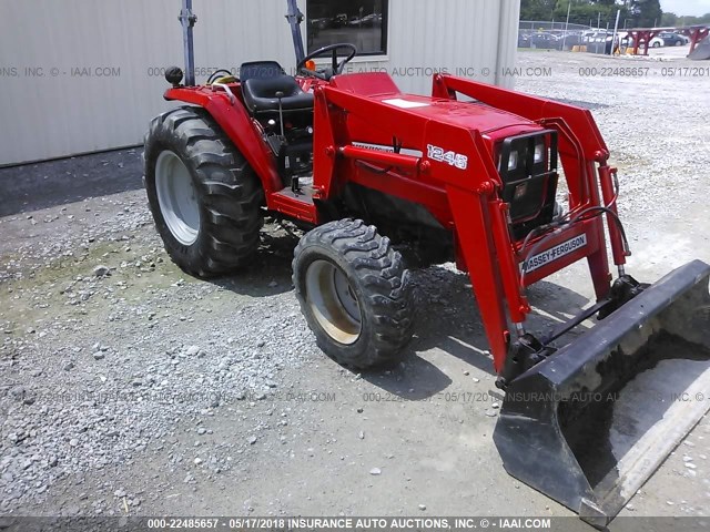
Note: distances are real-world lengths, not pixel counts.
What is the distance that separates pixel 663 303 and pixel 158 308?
3090 mm

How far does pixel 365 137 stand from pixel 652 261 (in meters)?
2.81

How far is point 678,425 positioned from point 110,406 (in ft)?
9.16

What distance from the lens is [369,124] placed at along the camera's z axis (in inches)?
148

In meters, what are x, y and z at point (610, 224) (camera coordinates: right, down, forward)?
(1.43, -0.23, 3.73)

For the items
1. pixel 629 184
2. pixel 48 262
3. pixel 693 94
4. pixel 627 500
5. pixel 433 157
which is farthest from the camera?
pixel 693 94

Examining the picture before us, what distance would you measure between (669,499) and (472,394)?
1058mm

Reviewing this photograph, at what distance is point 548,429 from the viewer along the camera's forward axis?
9.06ft

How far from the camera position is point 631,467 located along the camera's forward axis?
9.51ft

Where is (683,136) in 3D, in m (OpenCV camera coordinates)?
(5.23, -2.05, 10.61)

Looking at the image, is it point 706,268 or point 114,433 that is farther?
point 706,268

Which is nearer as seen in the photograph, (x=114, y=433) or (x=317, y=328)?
(x=114, y=433)

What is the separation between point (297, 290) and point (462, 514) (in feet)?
5.36

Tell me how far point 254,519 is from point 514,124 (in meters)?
2.32

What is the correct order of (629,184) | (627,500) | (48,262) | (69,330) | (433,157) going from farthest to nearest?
1. (629,184)
2. (48,262)
3. (69,330)
4. (433,157)
5. (627,500)

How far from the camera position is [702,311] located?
3.77m

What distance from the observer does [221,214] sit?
14.7 ft

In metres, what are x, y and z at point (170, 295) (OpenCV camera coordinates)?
(-1.29, 0.21, 4.67)

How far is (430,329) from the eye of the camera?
165 inches

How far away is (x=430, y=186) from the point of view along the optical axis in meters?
3.57

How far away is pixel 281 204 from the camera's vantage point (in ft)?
14.5

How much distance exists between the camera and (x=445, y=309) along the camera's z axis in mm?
4457

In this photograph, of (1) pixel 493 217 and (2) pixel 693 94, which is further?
(2) pixel 693 94
